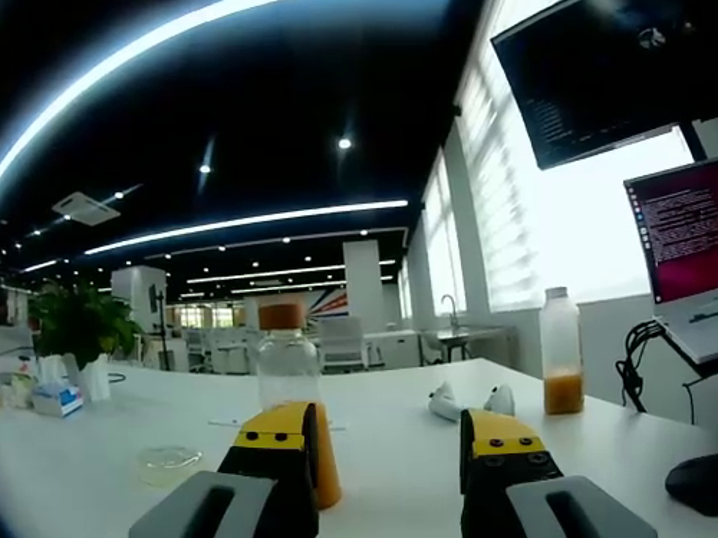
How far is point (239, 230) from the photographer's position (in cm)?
502.7

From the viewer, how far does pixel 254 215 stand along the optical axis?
4462 mm

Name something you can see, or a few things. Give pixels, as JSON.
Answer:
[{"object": "table", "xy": [96, 482]}]

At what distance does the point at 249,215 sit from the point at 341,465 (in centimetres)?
456.8

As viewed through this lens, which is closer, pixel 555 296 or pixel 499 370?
pixel 555 296

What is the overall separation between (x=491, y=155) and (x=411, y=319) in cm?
336.2

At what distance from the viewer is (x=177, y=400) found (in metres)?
0.665

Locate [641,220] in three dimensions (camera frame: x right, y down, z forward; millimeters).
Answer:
(469, -81, 342)

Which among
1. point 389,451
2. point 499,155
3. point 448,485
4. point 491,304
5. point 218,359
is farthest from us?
point 218,359

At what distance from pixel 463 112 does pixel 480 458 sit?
116.29 inches

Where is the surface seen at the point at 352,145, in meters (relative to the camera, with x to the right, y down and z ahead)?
(-0.102, -1.457, 3.399)

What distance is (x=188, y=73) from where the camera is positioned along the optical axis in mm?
1976

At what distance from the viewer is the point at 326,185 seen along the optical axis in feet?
13.666

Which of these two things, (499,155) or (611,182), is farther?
(499,155)

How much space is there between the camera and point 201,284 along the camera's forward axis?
5.064 m

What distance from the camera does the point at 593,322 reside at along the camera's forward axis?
0.952 meters

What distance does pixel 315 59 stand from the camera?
2.133 metres

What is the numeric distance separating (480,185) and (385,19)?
1.574m
